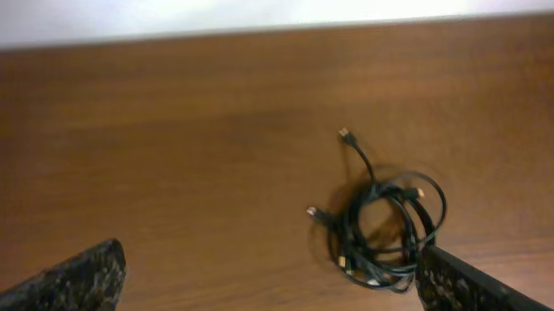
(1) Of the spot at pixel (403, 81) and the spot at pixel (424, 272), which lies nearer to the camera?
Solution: spot at pixel (424, 272)
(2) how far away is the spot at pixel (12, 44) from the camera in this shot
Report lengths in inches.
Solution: 18.8
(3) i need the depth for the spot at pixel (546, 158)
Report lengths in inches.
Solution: 19.1
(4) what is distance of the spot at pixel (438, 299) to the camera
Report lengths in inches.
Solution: 3.4
